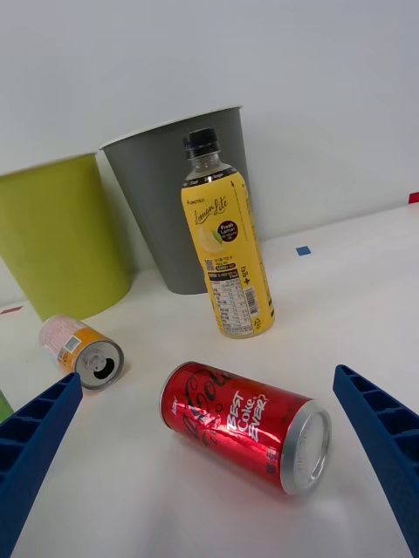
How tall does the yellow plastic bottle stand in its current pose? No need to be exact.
Roughly 20 cm.
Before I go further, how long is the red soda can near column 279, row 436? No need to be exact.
Roughly 11 cm.
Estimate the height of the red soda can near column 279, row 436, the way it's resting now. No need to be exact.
Roughly 5 cm.
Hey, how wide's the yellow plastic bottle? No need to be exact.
Roughly 6 cm.
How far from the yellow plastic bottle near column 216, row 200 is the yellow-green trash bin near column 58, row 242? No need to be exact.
Roughly 29 cm.
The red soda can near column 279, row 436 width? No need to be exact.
Roughly 5 cm.
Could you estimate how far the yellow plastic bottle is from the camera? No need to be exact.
Roughly 31 cm.
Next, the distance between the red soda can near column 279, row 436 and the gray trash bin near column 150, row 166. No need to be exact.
Roughly 35 cm.
